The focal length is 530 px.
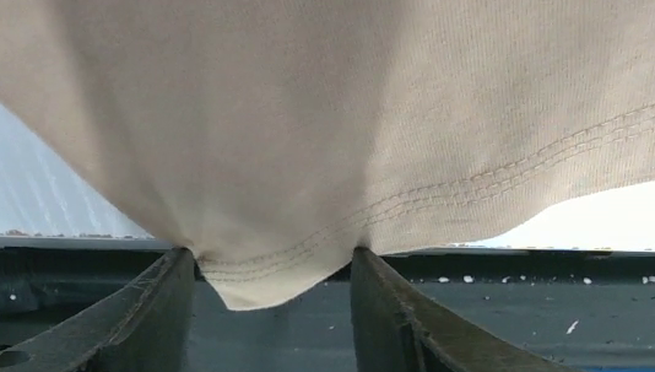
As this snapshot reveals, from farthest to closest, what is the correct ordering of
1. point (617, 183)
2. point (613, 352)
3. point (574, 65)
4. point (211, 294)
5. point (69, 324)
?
point (613, 352)
point (211, 294)
point (617, 183)
point (574, 65)
point (69, 324)

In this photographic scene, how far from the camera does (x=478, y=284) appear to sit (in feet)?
0.546

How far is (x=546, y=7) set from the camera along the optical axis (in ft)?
0.334

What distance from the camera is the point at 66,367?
0.064 metres

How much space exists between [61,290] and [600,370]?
201 millimetres

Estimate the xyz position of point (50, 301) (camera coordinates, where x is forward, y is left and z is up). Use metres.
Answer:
(0.148, 0.082, -0.034)

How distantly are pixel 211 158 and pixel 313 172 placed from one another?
0.023 m

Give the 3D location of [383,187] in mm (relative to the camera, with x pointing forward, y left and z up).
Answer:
(129, -13, 0)

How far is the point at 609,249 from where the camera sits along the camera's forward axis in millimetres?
161

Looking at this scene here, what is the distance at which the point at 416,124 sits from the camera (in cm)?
11.6

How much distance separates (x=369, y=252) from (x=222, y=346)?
0.074 meters

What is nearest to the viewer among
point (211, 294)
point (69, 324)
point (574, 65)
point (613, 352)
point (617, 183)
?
point (69, 324)

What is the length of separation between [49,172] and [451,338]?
0.312ft

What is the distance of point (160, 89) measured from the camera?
105 mm

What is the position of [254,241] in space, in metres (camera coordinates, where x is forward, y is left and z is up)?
(0.138, 0.020, -0.015)

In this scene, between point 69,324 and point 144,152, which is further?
point 144,152

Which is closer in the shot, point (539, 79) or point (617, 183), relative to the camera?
point (539, 79)

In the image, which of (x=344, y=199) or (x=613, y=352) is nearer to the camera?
(x=344, y=199)

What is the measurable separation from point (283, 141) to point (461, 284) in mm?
81

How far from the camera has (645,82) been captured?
0.116 meters

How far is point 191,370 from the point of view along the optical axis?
0.624ft

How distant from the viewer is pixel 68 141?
0.112 meters

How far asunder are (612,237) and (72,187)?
14.4 centimetres
